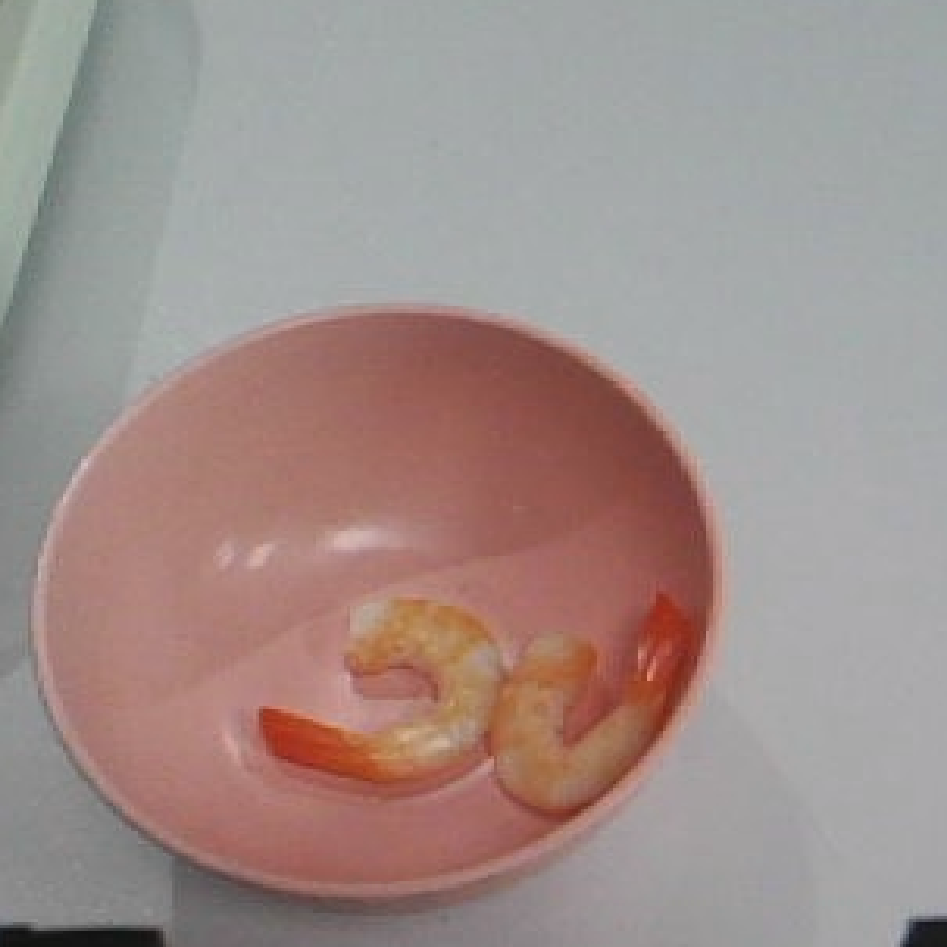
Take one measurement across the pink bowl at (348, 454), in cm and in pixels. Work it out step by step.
True span ~ 13.1 cm
Edge pixels: (35, 604), (717, 604)
Apparent span = 717 - 35 = 682 px
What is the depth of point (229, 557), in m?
0.343
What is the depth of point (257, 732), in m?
0.337
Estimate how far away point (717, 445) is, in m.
0.385
